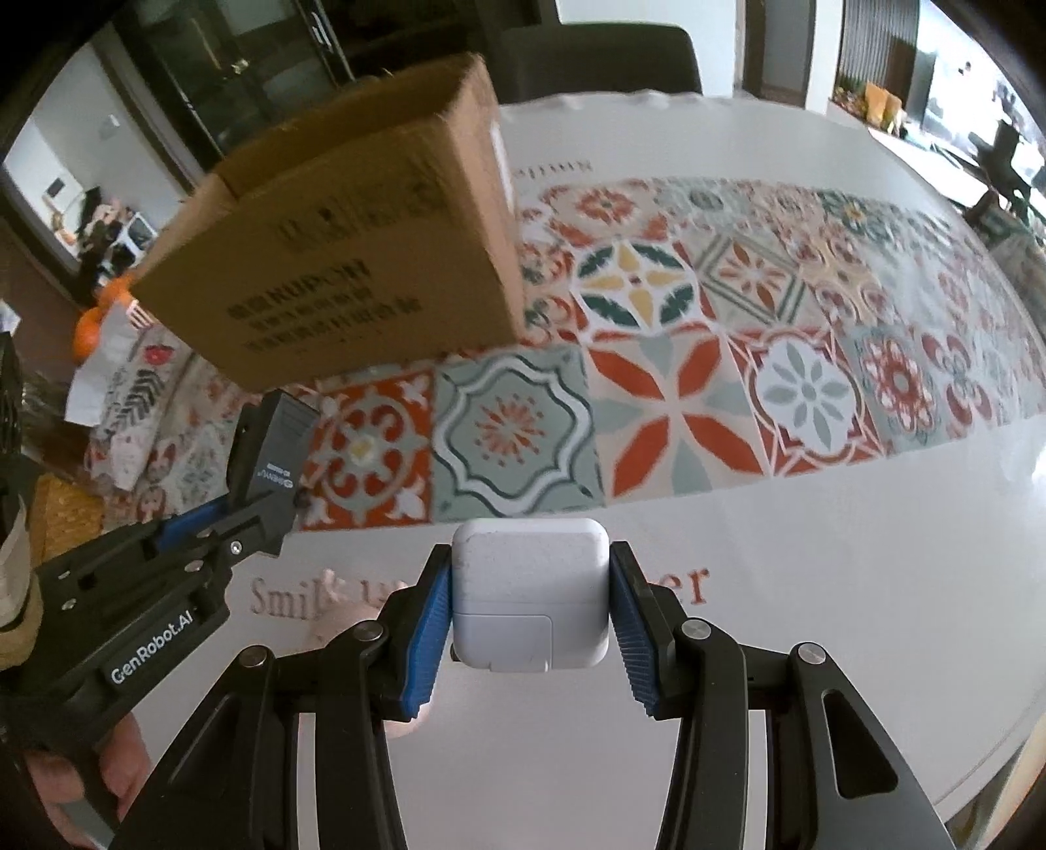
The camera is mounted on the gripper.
> Set the gripper width for the white charger located at [531, 592]: how wide is it?
4.2 cm
> From where this photo was taken, how far away is the white charger located at [531, 592]?
10.2 cm
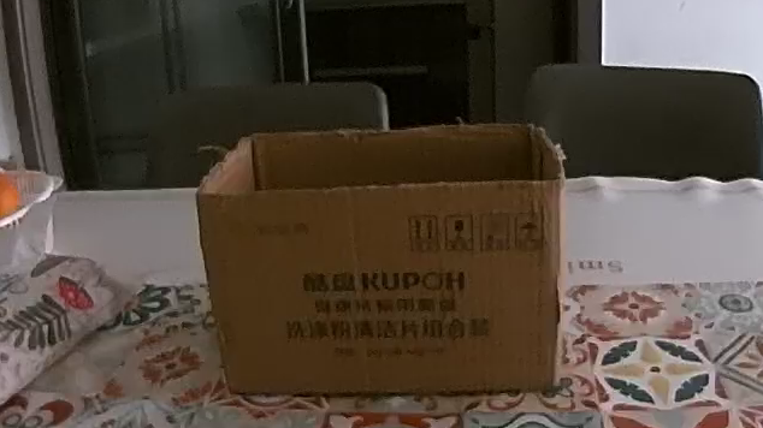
> Set the gripper width for the open cardboard box located at [384, 296]: how wide is it?
22.8 cm
> From where this photo was taken, how far away is the open cardboard box located at [384, 296]?
45.9 cm
